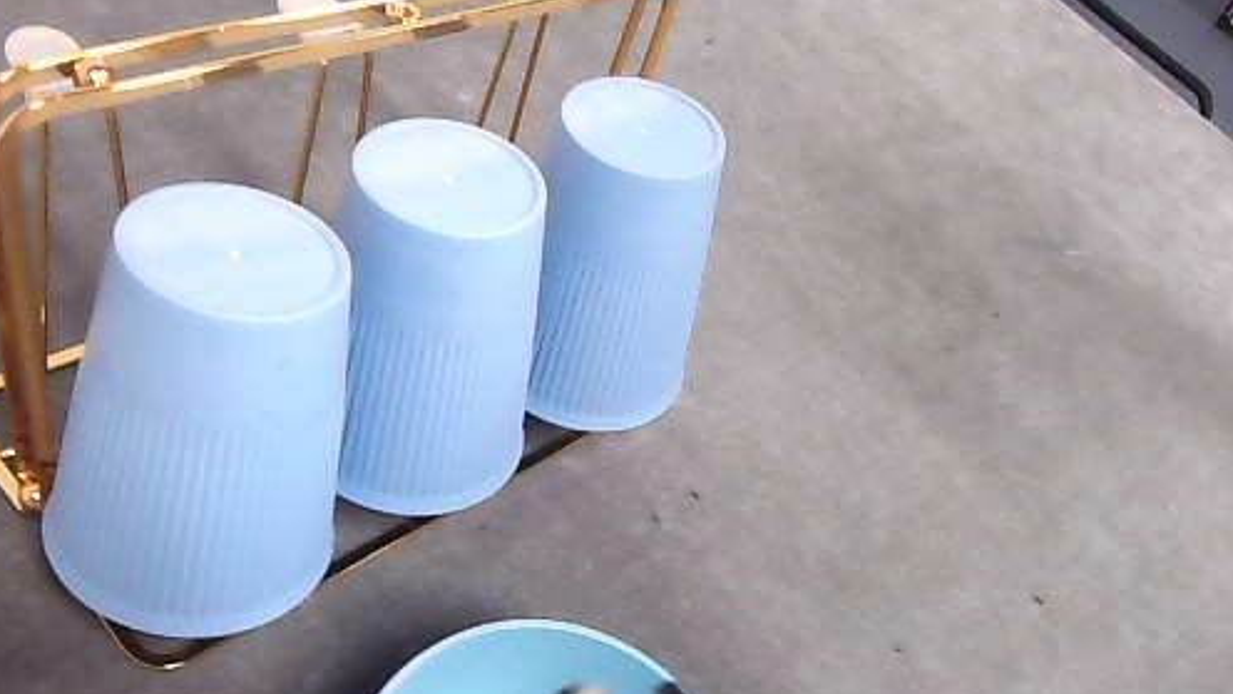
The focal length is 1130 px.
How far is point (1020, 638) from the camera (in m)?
0.49
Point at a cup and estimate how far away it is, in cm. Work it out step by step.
Position in the image: (190, 518)
Edges: (165, 633), (266, 195)
Apparent size = sqrt((266 - 165)^2 + (633 - 195)^2) = 449 px
Physical size ≈ 12.7 cm
Distance = focal length * physical size / apparent size = 1130 * 12.7 / 449 = 32.0 cm
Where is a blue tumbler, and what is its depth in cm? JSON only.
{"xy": [632, 162], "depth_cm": 36.2}
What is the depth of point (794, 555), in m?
0.48
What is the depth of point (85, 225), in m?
0.46
